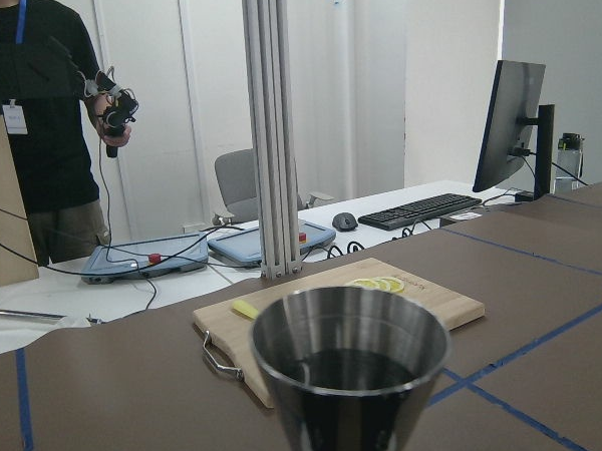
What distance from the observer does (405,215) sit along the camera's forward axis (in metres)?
1.428

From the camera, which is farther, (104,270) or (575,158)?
(575,158)

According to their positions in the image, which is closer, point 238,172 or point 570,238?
point 570,238

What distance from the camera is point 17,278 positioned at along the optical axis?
1134mm

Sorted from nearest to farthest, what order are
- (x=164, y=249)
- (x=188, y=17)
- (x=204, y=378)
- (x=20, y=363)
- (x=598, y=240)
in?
(x=204, y=378) → (x=20, y=363) → (x=598, y=240) → (x=164, y=249) → (x=188, y=17)

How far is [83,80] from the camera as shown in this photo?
3.800 ft

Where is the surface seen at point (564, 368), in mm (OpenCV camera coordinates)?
(288, 157, 505)

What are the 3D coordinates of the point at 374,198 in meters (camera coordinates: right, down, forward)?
(0.276, -0.099, 1.745)

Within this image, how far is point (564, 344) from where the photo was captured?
550mm

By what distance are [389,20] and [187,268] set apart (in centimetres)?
197.7

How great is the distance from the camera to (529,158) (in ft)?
4.565

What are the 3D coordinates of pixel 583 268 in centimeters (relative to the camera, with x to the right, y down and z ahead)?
(46.4, 7.0, 75.9)

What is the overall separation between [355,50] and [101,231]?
180.1cm

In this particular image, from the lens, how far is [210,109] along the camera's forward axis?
8.694ft

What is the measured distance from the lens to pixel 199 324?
635 mm

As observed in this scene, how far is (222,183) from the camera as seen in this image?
228.9 cm

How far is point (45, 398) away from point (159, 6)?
7.714 feet

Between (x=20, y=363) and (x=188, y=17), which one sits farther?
(x=188, y=17)

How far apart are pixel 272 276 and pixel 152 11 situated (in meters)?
2.127

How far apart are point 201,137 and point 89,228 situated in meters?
1.226

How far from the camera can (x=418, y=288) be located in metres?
0.684

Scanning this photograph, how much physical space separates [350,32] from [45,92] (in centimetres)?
193.5

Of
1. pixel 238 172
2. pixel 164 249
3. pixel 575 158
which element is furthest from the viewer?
pixel 238 172
